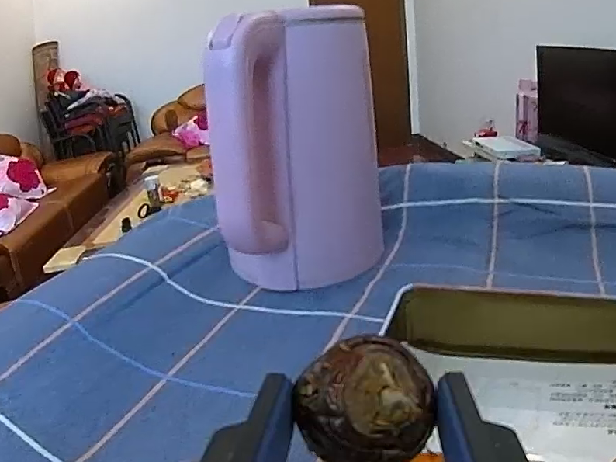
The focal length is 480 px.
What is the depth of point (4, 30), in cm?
269.2
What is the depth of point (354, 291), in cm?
36.1
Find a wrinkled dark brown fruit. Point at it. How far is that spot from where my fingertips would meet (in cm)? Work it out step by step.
Where the fingertips would meet: pixel (362, 389), depth ≈ 13.1 cm
Wrinkled dark brown fruit: pixel (366, 413), depth ≈ 10.8 cm
Ahead = object depth - fingertip depth = 10.8 - 13.1 = -2.3 cm
Right of the fingertips ≈ 0.1 cm
Down from the fingertips ≈ 0.0 cm
Straight-line distance = sqrt(ahead^2 + right^2 + down^2) = sqrt((-2.3)^2 + 0.1^2 + 0.0^2) = 2.3 cm
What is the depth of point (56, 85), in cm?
314.8
